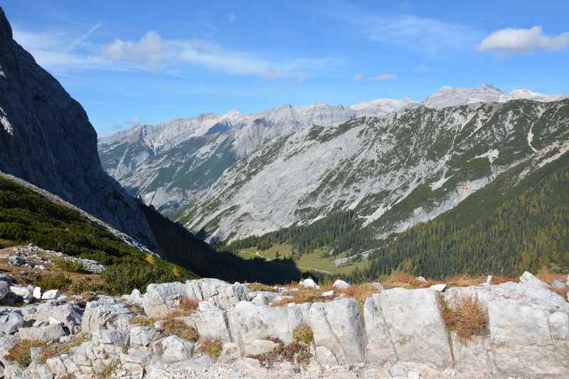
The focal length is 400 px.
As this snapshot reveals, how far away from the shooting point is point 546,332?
1229 centimetres

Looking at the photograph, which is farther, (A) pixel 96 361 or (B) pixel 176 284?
(B) pixel 176 284

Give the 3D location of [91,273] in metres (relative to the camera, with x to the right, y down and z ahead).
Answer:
(-13.71, 5.96, 28.36)

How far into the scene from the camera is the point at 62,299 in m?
21.6

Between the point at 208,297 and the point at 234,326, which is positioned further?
the point at 208,297

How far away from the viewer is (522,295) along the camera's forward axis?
1334cm

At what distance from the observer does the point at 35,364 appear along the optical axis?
17.0 metres

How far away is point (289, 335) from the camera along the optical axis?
613 inches

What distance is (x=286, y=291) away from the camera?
72.0 feet

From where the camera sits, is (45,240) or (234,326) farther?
(45,240)

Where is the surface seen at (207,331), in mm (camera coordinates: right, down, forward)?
(-3221, 5908, 16672)

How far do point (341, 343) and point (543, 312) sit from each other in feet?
21.8

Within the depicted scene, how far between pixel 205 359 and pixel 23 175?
244 feet

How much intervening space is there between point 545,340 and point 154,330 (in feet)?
47.4

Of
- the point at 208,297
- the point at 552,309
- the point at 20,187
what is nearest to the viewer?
the point at 552,309

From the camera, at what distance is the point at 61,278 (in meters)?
25.1

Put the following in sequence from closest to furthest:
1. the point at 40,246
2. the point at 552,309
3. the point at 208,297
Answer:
the point at 552,309 < the point at 208,297 < the point at 40,246

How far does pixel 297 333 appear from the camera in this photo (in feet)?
50.3

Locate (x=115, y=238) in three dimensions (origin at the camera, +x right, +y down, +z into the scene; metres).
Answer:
(-19.36, 5.63, 45.78)

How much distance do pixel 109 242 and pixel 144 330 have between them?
2544cm

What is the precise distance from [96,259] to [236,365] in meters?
21.9

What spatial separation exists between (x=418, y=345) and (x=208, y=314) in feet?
27.8

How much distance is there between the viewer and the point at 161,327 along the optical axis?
1733 cm
